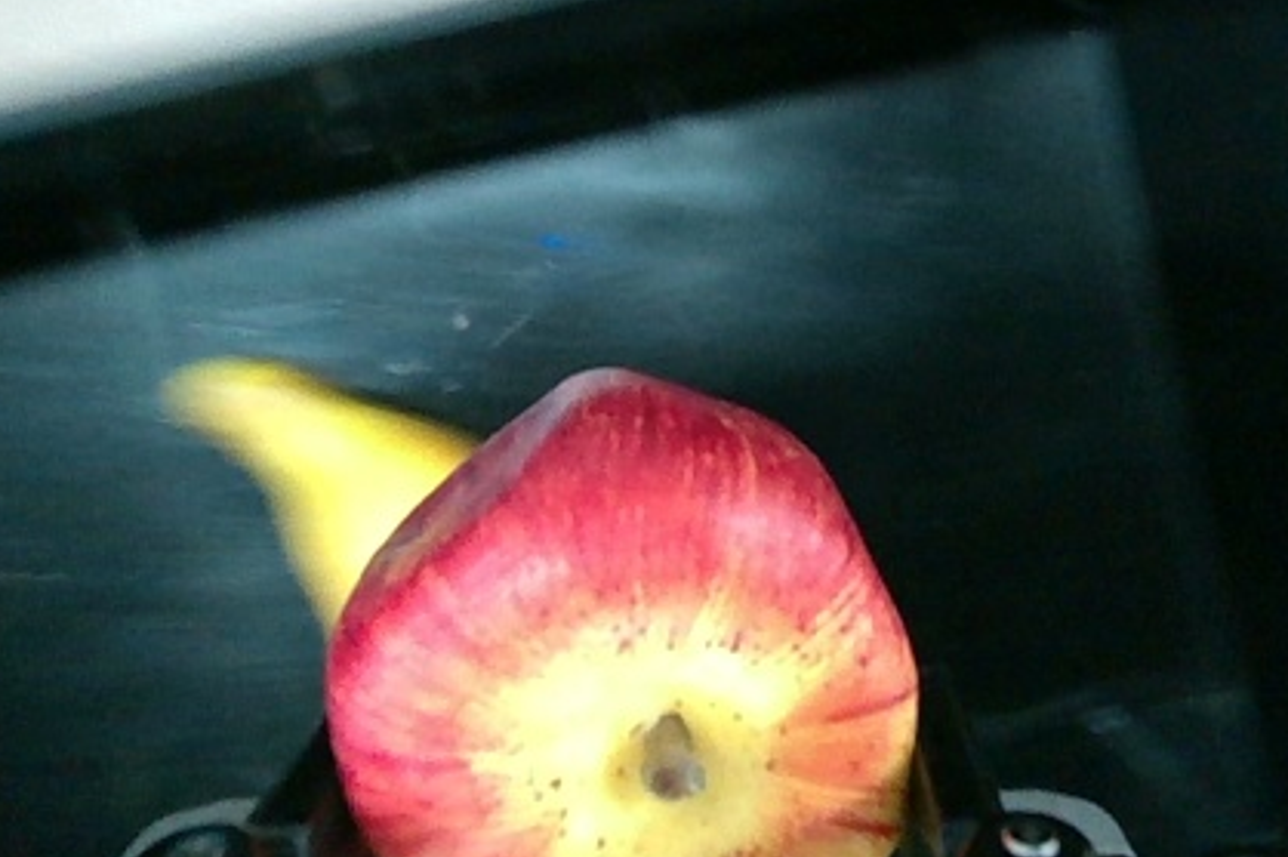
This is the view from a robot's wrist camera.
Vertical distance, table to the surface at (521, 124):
0 centimetres
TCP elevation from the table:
11 centimetres
